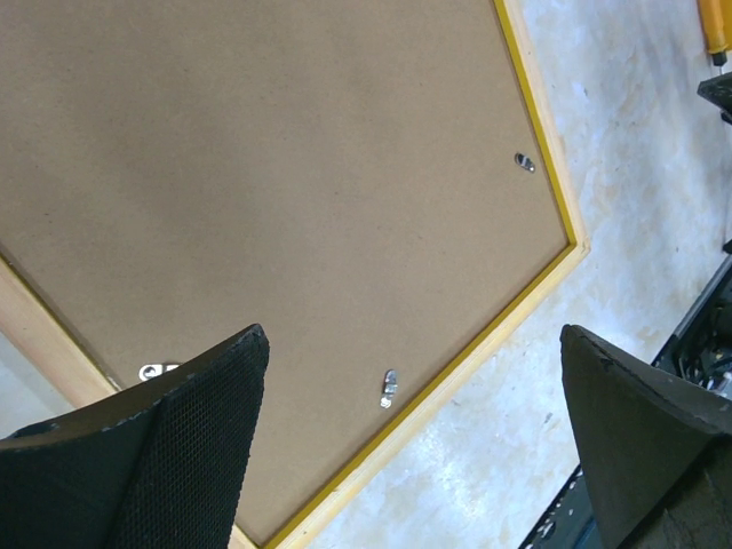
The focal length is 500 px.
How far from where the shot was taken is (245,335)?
13.9 cm

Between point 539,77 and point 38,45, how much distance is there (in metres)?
0.29

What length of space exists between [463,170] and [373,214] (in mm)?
77

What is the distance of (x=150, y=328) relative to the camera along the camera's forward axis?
0.766ft

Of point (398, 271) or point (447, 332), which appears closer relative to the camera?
point (398, 271)

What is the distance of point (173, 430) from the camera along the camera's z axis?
0.09 m

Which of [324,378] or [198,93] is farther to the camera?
[324,378]

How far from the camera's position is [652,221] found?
0.48m

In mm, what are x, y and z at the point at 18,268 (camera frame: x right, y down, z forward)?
(-136, -2, 207)

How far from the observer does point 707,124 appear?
52.8 cm

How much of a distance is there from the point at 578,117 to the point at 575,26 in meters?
0.07

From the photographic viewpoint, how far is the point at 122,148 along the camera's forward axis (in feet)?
0.72

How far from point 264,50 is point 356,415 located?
205 mm

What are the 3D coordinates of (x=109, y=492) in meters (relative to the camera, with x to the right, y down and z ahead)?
(-0.037, 0.032, 0.076)

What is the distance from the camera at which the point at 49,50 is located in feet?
0.68

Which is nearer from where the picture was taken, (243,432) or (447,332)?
(243,432)

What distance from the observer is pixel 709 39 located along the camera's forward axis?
508 mm

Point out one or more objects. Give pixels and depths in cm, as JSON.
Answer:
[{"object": "small silver metal clip", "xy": [388, 387], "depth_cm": 30.6}]
